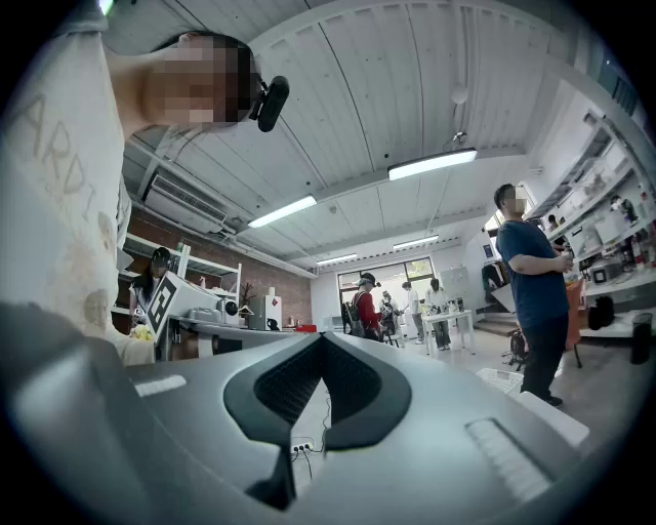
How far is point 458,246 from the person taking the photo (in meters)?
4.340

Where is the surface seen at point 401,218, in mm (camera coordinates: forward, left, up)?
(3234, -1694, 885)

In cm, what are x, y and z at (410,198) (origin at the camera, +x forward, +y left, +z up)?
(259.0, -158.2, 112.1)

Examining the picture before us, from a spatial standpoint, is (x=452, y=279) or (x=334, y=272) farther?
(x=334, y=272)

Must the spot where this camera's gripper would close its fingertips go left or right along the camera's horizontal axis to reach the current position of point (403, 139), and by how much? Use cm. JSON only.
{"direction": "right", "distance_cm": 95.9}

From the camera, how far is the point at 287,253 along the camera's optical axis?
15.152ft

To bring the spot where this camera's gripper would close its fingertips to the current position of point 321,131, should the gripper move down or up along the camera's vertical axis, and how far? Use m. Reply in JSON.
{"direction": "up", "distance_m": 1.456}

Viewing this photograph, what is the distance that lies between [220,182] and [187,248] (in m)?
1.079

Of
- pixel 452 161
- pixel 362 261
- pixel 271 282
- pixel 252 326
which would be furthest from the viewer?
pixel 362 261

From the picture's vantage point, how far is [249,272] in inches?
141.50

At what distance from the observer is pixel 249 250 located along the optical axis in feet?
10.567

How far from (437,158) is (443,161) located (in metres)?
0.119

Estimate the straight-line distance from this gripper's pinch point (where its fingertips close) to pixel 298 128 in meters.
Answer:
1.957

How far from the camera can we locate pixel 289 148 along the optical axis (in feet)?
5.236

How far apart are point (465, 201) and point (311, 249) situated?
159.78 inches

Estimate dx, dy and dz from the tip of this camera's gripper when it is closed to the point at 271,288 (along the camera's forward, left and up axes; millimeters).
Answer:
(3432, 1301, -674)

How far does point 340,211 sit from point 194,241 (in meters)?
2.892

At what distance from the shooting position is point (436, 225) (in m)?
3.212

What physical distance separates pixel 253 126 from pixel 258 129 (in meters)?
0.066

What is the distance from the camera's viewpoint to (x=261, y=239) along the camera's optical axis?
11.948 feet

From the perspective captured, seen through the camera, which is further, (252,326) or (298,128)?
(252,326)

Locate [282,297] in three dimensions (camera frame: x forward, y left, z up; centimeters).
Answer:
(454.5, 132.9, -121.0)

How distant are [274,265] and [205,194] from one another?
2.514 meters

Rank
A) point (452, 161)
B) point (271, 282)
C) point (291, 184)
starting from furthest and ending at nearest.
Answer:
point (271, 282) > point (291, 184) > point (452, 161)

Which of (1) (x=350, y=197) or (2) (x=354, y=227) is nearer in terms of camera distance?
(1) (x=350, y=197)

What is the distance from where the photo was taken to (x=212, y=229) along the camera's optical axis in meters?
2.426

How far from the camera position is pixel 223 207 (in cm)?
236.3
